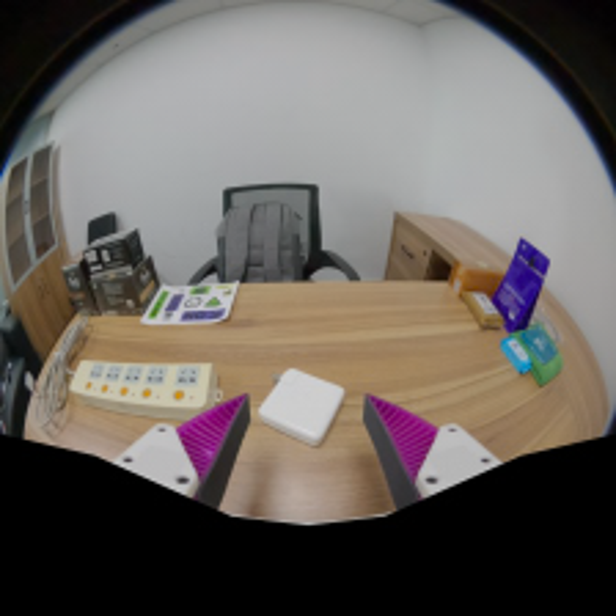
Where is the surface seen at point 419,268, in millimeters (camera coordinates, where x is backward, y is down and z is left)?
(-965, -170, -485)

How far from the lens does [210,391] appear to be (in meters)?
0.262

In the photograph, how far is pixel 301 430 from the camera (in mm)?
228

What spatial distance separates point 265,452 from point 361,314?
0.291 meters

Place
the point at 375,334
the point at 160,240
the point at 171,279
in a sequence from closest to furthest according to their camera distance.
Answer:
the point at 375,334
the point at 160,240
the point at 171,279

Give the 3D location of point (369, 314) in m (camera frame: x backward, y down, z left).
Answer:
(-0.434, 0.014, -0.113)

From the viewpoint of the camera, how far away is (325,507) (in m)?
0.174

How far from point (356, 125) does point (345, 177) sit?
14.87 inches

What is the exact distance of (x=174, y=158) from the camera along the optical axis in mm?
1125

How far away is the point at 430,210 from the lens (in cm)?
147.1

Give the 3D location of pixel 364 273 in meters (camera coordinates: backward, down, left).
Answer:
(-1.796, -0.256, -0.428)

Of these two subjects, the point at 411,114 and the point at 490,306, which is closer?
the point at 490,306

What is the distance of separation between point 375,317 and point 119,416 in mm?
454

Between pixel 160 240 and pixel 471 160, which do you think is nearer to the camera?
pixel 471 160

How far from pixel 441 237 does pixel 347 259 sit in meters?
0.894

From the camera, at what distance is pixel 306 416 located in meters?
0.240

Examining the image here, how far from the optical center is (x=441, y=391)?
0.288 m

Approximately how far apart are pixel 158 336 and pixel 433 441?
427mm

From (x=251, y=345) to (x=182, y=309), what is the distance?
184 mm

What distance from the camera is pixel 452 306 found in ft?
1.512

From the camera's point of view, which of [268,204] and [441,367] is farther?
[268,204]

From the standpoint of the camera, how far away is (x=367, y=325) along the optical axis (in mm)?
408

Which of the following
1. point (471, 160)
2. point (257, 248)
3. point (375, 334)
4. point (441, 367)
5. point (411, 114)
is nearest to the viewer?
point (441, 367)
